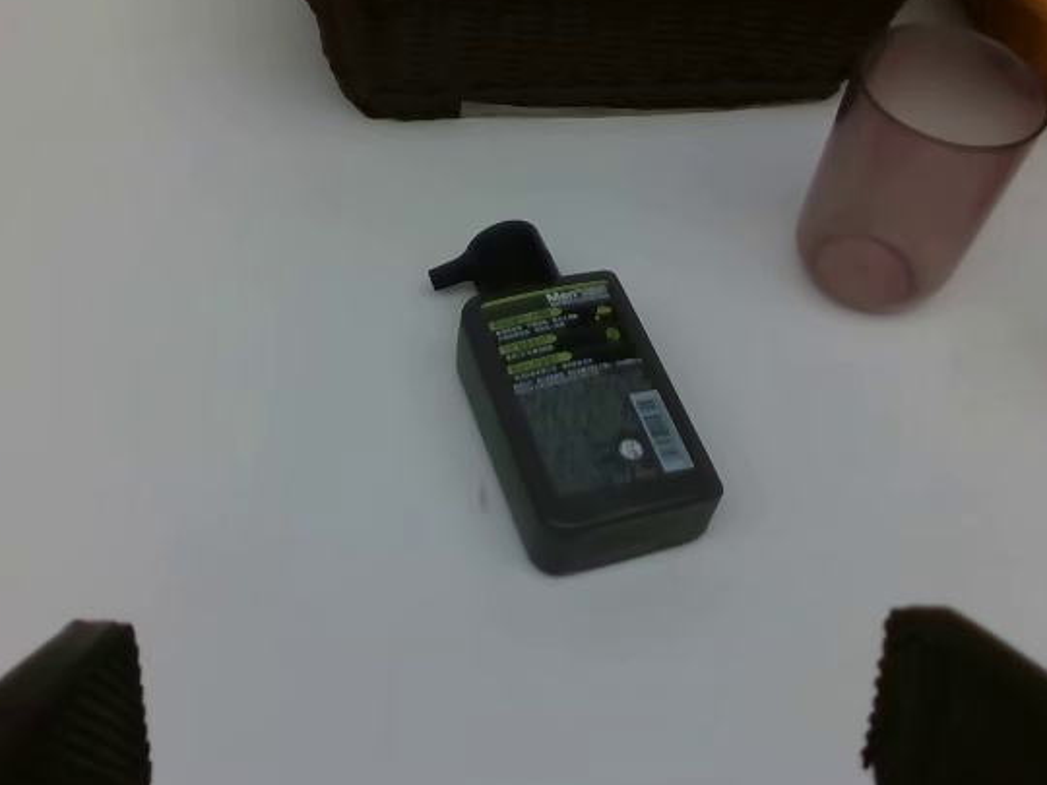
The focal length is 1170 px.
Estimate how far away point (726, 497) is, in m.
0.424
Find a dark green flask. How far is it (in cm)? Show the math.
Position in the image: (580, 419)
Edges: (480, 428), (658, 357)
Apparent span = √((658 − 480)² + (428 − 357)²) = 192 px
True span ≈ 6.7 cm
Depth = focal length × true span ÷ apparent span = 1170 × 6.7 ÷ 192 = 40.8 cm
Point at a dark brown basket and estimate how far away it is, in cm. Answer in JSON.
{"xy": [621, 10], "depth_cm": 48.4}
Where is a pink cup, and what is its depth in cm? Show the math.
Position in the image: (916, 165)
Edges: (826, 297), (990, 38)
Apparent span = √((990 − 826)² + (297 − 38)²) = 307 px
True span ≈ 11.3 cm
Depth = focal length × true span ÷ apparent span = 1170 × 11.3 ÷ 307 = 43.1 cm
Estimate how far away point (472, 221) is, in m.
0.501
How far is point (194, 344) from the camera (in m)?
0.452
